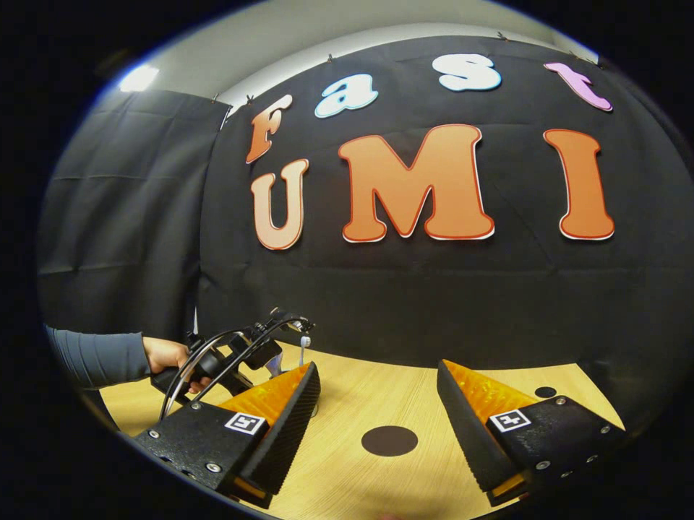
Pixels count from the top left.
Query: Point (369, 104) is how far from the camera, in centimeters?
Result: Roughly 51.9 centimeters.
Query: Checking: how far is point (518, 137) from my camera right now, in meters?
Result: Around 0.321 meters.
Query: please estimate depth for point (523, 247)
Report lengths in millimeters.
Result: Maybe 357 millimeters.
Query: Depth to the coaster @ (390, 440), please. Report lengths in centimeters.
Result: Approximately 26.0 centimeters.
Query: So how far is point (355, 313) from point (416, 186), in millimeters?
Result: About 397 millimeters apart.
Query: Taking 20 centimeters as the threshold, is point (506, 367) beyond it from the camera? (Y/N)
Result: Y
